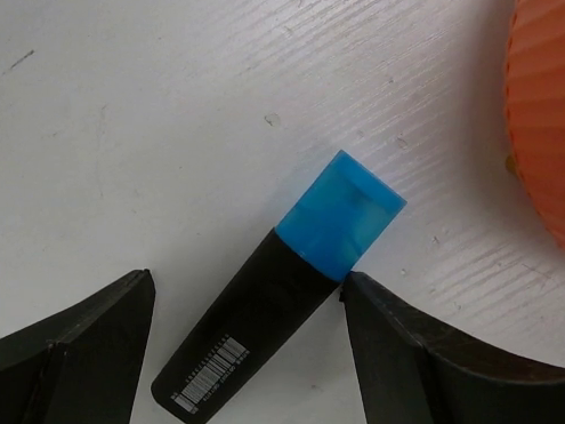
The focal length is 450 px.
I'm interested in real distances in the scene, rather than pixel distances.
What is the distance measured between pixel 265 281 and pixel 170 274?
3.6 centimetres

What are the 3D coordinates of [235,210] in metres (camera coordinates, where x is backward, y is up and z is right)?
(-0.148, 0.000, -0.016)

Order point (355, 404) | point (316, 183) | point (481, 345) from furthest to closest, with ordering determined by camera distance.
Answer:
point (355, 404) > point (316, 183) > point (481, 345)

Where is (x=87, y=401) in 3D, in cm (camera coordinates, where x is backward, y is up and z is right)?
(-9.1, -4.0, -4.2)

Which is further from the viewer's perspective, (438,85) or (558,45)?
(438,85)

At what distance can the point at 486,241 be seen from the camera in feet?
0.48

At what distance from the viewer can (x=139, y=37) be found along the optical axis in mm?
140

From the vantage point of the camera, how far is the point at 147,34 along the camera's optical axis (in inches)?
5.52

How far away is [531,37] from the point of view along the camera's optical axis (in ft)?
0.33

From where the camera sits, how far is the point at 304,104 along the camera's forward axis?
0.14m

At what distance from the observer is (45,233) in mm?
151

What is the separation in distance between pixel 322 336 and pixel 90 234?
87 millimetres

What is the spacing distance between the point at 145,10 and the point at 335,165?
7.6 centimetres

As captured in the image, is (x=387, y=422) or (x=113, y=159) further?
(x=113, y=159)

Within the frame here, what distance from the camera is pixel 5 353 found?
0.252 ft

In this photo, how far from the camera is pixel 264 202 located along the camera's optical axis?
0.15 meters

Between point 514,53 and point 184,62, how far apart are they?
9.2cm

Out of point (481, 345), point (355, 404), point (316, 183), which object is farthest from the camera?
point (355, 404)

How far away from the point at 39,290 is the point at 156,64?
0.09 m

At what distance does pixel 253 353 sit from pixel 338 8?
0.361 feet

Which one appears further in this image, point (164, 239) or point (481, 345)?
point (164, 239)

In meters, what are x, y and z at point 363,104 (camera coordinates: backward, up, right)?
(-0.142, 0.033, 0.025)

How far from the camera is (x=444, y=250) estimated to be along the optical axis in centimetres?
14.8
